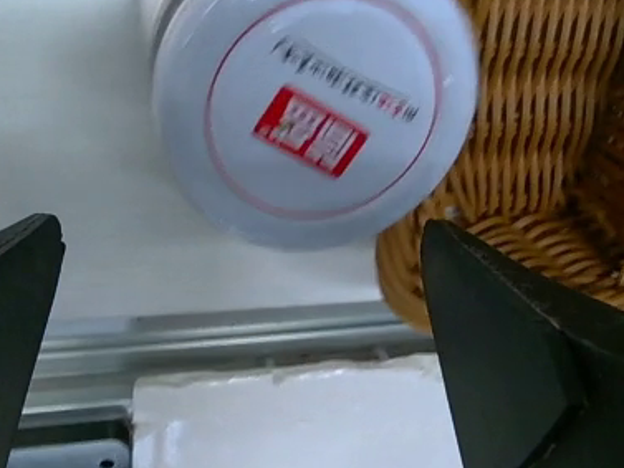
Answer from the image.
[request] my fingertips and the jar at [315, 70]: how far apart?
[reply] Close to 5.0 cm.
